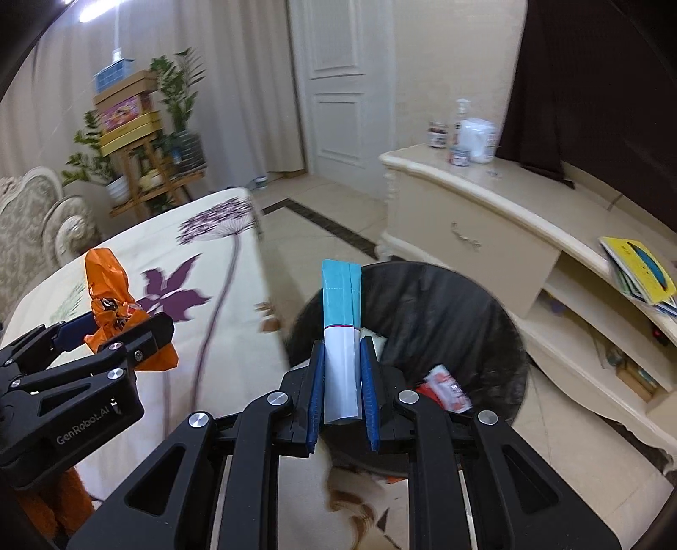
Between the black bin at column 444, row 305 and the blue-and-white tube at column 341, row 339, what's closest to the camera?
The blue-and-white tube is the nearer one.

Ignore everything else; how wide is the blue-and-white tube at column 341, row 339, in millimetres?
Best guess: 17 mm.

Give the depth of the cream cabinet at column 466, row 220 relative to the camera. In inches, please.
That's 28.1 in.

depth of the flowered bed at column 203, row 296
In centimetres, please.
Roughly 22.2 cm.

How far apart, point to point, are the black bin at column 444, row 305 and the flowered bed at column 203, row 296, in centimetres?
roughly 28.9 cm

